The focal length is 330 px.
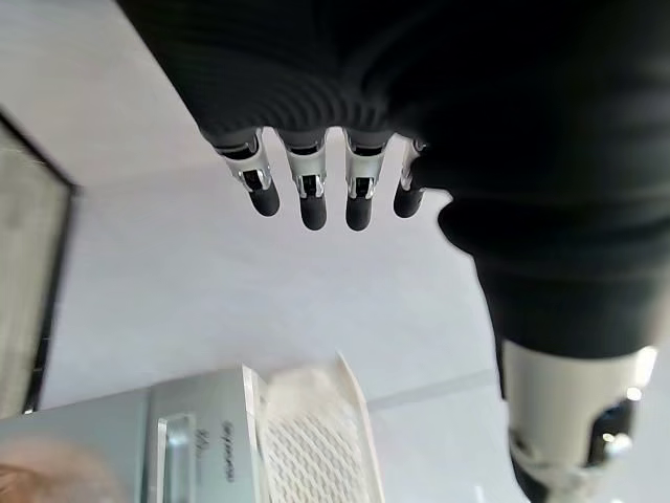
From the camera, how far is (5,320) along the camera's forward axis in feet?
2.906

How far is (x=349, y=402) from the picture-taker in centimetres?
44.1

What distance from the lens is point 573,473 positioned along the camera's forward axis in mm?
91

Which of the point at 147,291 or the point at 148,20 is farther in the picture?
the point at 147,291

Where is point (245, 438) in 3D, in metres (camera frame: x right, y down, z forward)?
(-0.120, 0.208, 0.406)

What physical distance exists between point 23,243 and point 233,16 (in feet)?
4.463

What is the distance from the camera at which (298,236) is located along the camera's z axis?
1.179m

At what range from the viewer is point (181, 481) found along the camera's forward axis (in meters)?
0.377

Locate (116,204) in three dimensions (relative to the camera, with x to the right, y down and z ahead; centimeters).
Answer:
(-80.7, -23.5, 117.3)

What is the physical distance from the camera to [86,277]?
1.029 metres

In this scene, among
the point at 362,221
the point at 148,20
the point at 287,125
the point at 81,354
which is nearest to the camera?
the point at 148,20

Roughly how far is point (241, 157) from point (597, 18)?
0.125 m

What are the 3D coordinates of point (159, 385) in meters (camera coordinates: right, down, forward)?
(-0.240, 0.150, 0.430)

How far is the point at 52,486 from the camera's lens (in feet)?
1.225

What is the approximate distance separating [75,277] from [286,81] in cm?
126.1

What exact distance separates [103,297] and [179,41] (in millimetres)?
1168

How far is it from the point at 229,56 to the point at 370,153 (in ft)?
0.233

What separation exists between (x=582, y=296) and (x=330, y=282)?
1.038 meters

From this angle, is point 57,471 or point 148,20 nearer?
point 148,20

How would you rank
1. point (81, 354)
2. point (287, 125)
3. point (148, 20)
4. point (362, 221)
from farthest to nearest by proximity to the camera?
point (81, 354)
point (362, 221)
point (287, 125)
point (148, 20)

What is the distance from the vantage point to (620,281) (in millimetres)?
61

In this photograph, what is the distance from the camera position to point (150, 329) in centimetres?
96.9

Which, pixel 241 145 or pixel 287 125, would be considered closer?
pixel 287 125
